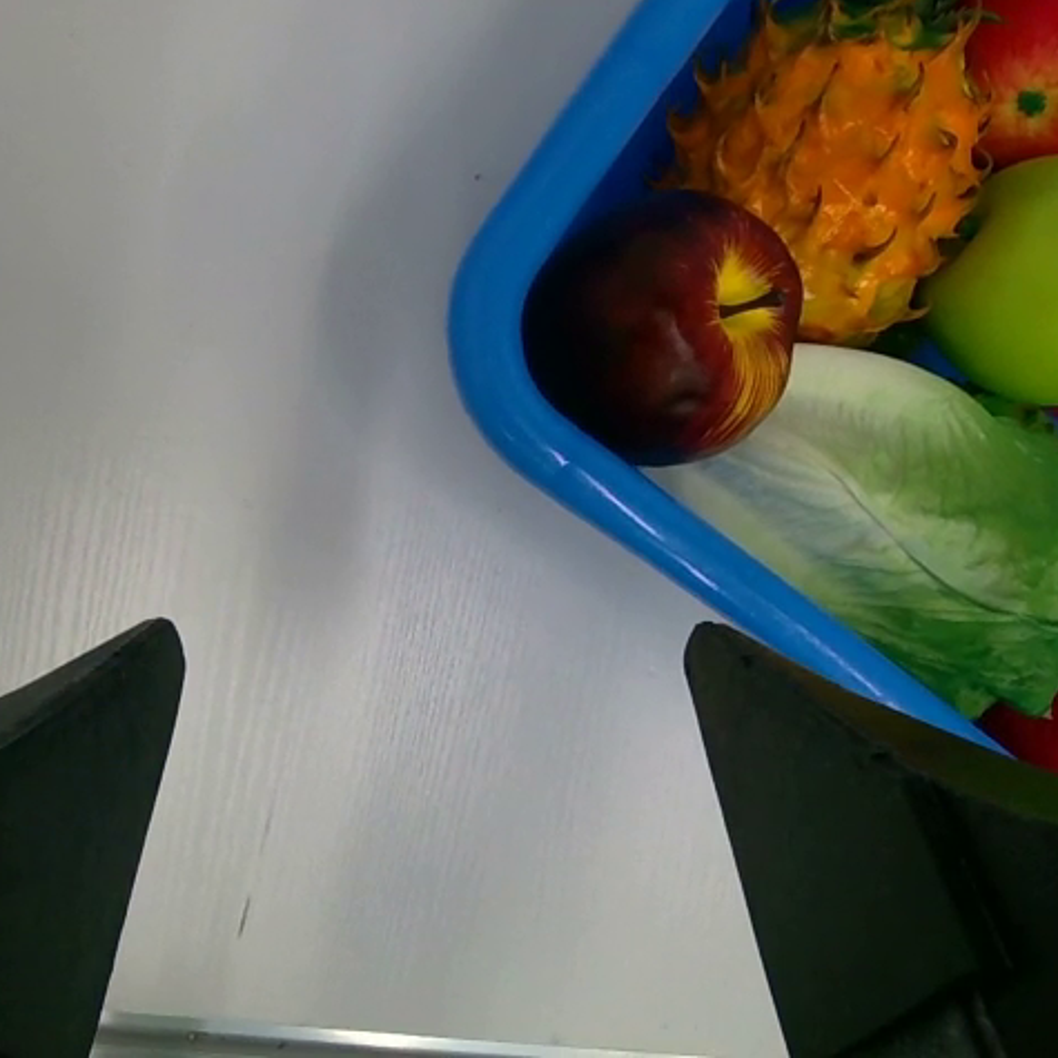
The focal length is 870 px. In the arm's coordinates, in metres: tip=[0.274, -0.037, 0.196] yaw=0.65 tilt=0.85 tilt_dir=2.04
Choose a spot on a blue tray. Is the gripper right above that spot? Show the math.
Blue tray: pixel (604, 145)
Going straight down, the gripper lands at: (346, 565)
Offset right in the picture ≈ 0.053 m
Offset up in the picture ≈ 0.114 m
Picture right, in the arm's axes = (cos(yaw), sin(yaw)) = (cos(0.65), sin(0.65)) = (0.796, 0.605)
Picture up, in the arm's axes = (-sin(yaw), cos(yaw)) = (-0.605, 0.796)
Move = offset right × picture right + offset up × picture up = 0.053 × (0.796, 0.605) + 0.114 × (-0.605, 0.796) = (-0.027, 0.123) m
Goal = tip + move = (0.274, -0.037) + (-0.027, 0.123) = (0.247, 0.086) m
Length of the move = √((-0.027)² + 0.123²) = 0.126 m
Lined up (within 0.02 m)? 0.126 ≥ 0.02, so no
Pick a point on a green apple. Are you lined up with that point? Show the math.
Green apple: pixel (1043, 310)
Going straight down, the gripper lands at: (346, 565)
Offset right in the picture ≈ 0.211 m
Offset up in the picture ≈ 0.088 m
Picture right, in the arm's axes = (cos(yaw), sin(yaw)) = (cos(0.65), sin(0.65)) = (0.796, 0.605)
Picture up, in the arm's axes = (-sin(yaw), cos(yaw)) = (-0.605, 0.796)
Move = offset right × picture right + offset up × picture up = 0.211 × (0.796, 0.605) + 0.088 × (-0.605, 0.796) = (0.115, 0.198) m
Goal = tip + move = (0.274, -0.037) + (0.115, 0.198) = (0.389, 0.161) m
Length of the move = √(0.115² + 0.198²) = 0.229 m
Lined up (within 0.02 m)? 0.229 ≥ 0.02, so no
